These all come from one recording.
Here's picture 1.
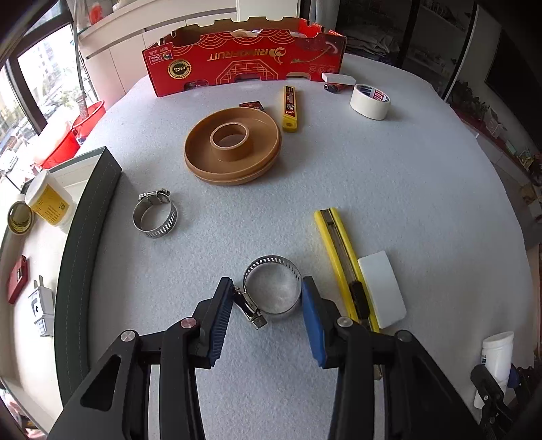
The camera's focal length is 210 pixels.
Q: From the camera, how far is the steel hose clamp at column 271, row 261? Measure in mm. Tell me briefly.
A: 128 mm, roughly.
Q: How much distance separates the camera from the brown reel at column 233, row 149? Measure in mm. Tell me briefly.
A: Depth: 152 mm.
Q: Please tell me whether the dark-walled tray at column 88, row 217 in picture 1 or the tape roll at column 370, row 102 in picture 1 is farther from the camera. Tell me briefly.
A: The tape roll is further away.
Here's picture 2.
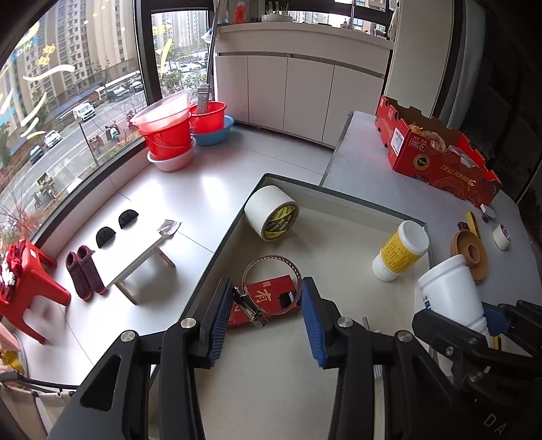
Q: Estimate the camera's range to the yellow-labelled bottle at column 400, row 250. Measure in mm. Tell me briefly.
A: Roughly 150 mm.
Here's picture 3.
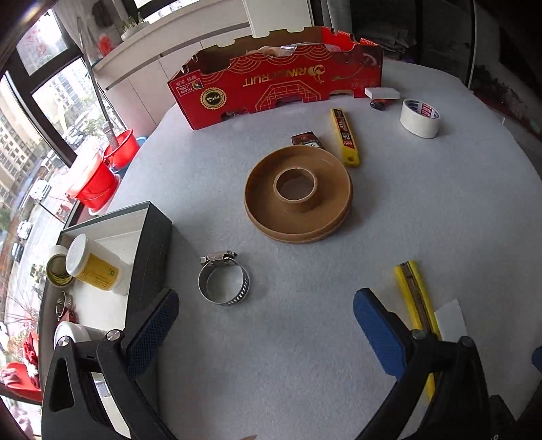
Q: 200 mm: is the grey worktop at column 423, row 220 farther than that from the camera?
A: no
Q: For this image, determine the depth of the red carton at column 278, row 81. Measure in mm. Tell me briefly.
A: Roughly 217 mm from the viewpoint.
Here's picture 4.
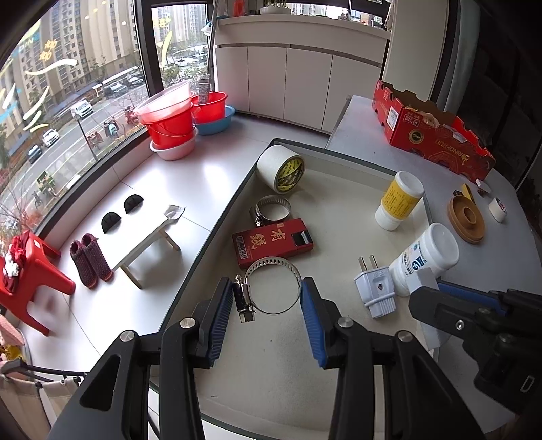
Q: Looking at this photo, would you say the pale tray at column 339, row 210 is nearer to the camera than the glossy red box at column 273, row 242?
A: no
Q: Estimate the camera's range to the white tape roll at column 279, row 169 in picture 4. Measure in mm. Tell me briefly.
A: The white tape roll at column 279, row 169 in picture 4 sits about 198 mm away.
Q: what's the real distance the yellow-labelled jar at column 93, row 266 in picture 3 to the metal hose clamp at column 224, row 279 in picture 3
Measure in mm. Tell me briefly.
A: Roughly 103 mm in a straight line.
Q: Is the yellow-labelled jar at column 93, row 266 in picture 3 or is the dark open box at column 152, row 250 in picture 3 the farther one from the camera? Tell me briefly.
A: The farther one is the dark open box.
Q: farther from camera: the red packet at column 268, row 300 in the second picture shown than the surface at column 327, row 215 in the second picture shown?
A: no
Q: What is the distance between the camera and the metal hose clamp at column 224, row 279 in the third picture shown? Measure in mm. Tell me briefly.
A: Roughly 149 mm.
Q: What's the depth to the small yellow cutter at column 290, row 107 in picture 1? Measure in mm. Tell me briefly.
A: About 201 mm from the camera.
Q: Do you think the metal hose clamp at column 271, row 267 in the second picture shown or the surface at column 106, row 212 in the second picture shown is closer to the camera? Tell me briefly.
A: Closer: the metal hose clamp at column 271, row 267 in the second picture shown
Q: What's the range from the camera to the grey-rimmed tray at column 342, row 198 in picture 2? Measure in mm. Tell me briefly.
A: The camera is 219 mm from the grey-rimmed tray at column 342, row 198 in picture 2.
